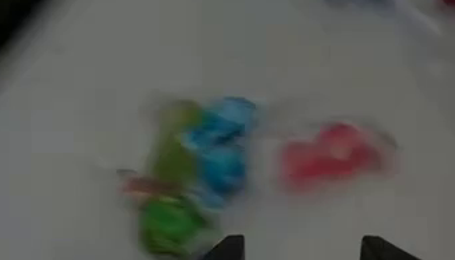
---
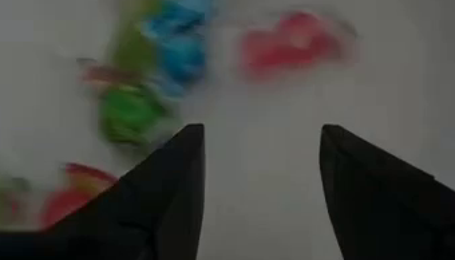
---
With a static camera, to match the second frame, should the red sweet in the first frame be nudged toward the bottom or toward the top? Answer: toward the top
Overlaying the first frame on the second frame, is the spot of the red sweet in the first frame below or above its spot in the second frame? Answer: below
